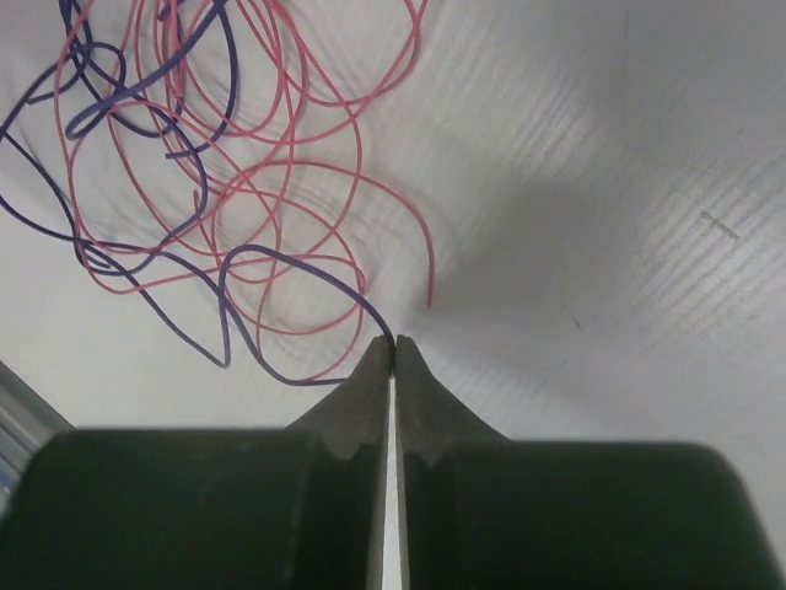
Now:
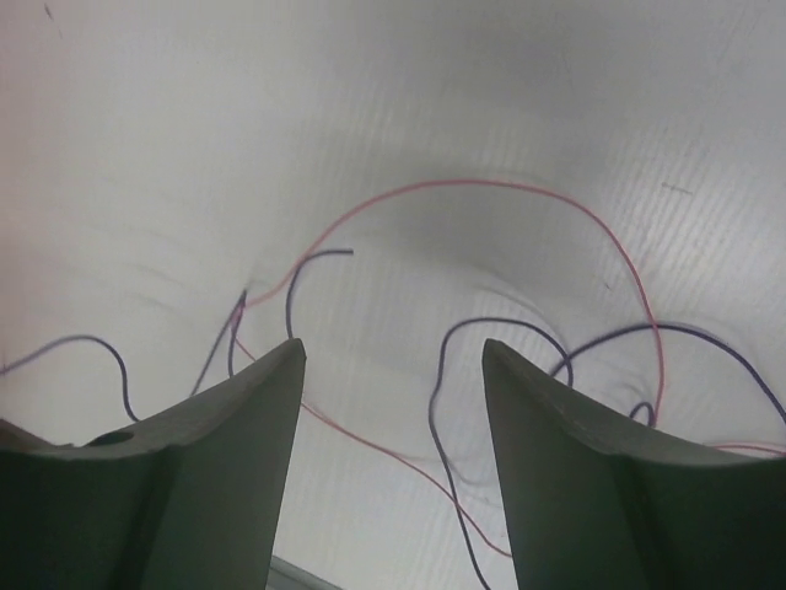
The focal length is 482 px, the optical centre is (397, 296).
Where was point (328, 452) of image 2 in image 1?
[209, 406]
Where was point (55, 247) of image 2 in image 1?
out of view
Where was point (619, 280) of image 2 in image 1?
[599, 321]
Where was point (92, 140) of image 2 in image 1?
out of view
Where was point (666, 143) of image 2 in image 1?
[730, 152]
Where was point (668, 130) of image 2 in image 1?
[740, 135]
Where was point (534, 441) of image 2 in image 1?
on the gripper
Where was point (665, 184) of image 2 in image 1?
[705, 212]
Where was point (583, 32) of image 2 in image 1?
out of view
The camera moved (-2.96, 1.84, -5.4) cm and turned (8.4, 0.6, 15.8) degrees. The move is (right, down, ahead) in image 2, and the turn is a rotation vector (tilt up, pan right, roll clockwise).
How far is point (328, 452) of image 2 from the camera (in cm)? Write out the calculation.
Same point in image 1: (209, 406)
Lens distortion: small
With the camera's turn undone = (209, 406) rotated by (-8.4, -0.6, -15.8) degrees = (242, 535)
Parallax in x = 242 - 328 = -86 px
Pixels from centre = 242 - 397 = -155 px
Depth = (focal length · move right - pixels from centre · move ahead) / parallax = (482 · (-2.96) - (-155) · (-5.4)) / (-86) = (-1426.72 - 837) / (-86) = -2263.72 / (-86) = 26.3 cm
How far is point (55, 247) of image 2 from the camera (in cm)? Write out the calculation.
Same point in image 1: out of view, so can't triangulate
Depth ≈ 27.5 cm
